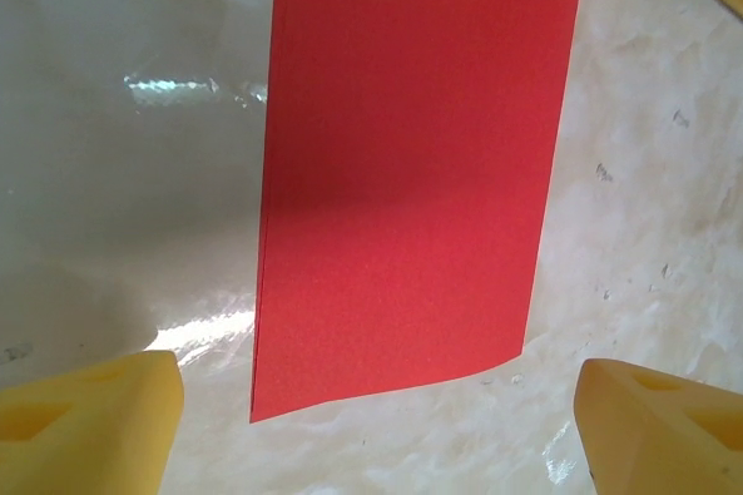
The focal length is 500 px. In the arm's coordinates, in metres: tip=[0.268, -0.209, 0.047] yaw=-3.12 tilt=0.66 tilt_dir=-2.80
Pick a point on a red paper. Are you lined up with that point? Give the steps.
Red paper: at (425, 9)
Where the gripper would land if lowered vertically: (295, 306)
Offset right in the picture: about 0.038 m
Offset up in the picture: about 0.071 m
Picture right, in the arm's axes = (cos(yaw), sin(yaw)) = (cos(-3.12), sin(-3.12)) = (-1.000, -0.022)
Picture up, in the arm's axes = (-sin(yaw), cos(yaw)) = (0.022, -1.000)
Move = offset right * picture right + offset up * picture up = 0.038 * (-1.000, -0.022) + 0.071 * (0.022, -1.000) = (-0.036, -0.072) m
Goal = tip + move = (0.268, -0.209) + (-0.036, -0.072) = (0.232, -0.281) m
Length of the move = sqrt((-0.036)^2 + (-0.072)^2) = 0.080 m
Lined up (within 0.02 m)? 0.080 >= 0.02, so no
